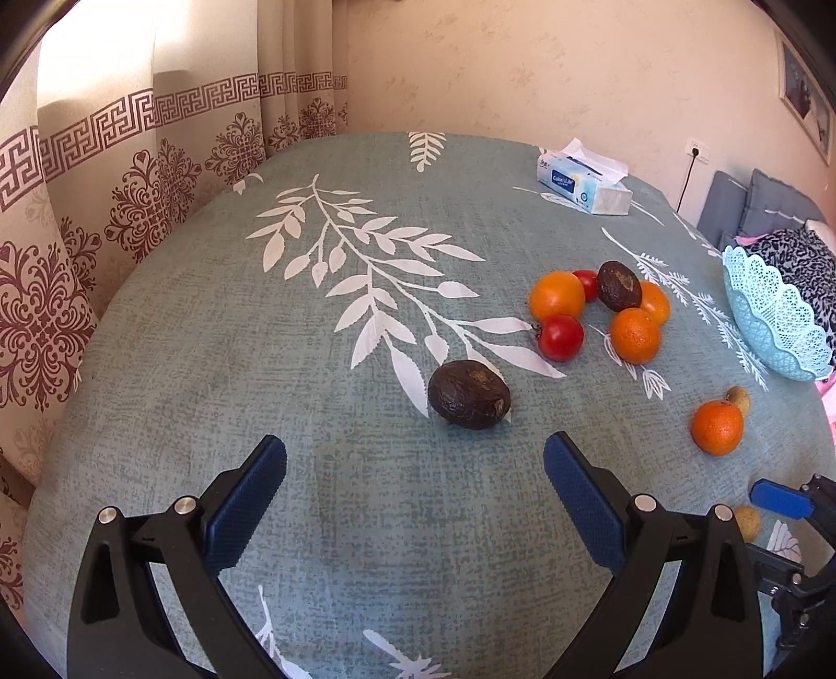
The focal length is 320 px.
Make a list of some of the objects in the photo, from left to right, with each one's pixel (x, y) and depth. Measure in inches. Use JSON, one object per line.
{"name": "grey cushion", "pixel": [308, 306], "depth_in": 8.2}
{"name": "dark brown avocado", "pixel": [467, 394], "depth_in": 5.4}
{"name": "red tomato", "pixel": [561, 337], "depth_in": 6.9}
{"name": "tissue box", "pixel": [570, 177], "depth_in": 14.1}
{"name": "red tomato", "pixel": [588, 278], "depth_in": 8.7}
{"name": "dark brown avocado", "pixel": [618, 288], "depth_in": 7.7}

